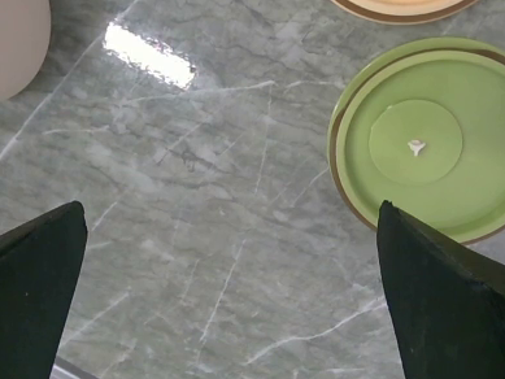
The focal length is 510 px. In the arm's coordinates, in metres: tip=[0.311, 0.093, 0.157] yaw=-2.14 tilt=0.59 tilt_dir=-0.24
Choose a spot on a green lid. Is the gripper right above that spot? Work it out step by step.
Green lid: pixel (442, 130)
Spot straight below the gripper: (293, 105)
Error right in the image: about 0.078 m
Error up in the image: about -0.006 m
Image right, in the arm's axes = (cos(yaw), sin(yaw)) = (cos(-2.14), sin(-2.14)) = (-0.539, -0.842)
Image up, in the arm's axes = (-sin(yaw), cos(yaw)) = (0.842, -0.539)
Move = error right * image right + error up * image up = 0.078 * (-0.539, -0.842) + (-0.006) * (0.842, -0.539) = (-0.047, -0.062) m
Target = tip + move = (0.311, 0.093) + (-0.047, -0.062) = (0.264, 0.031) m
Distance to move = sqrt((-0.047)^2 + (-0.062)^2) = 0.078 m
Lined up (within 0.02 m)? 0.078 >= 0.02, so no
